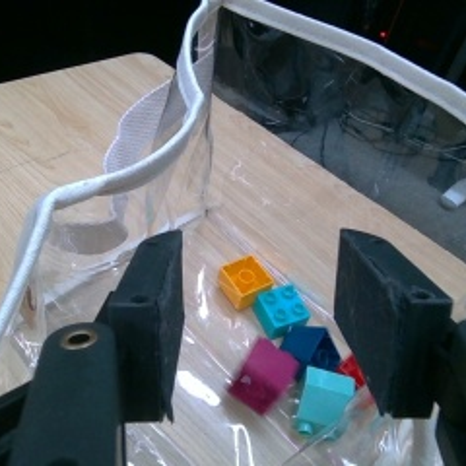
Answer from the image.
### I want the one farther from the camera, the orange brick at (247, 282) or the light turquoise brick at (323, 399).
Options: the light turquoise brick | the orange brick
the orange brick

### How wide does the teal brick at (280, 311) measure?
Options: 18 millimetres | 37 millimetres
37 millimetres

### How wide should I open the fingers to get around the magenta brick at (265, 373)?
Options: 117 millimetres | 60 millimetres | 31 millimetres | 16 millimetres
31 millimetres

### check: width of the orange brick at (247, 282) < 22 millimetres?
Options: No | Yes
No

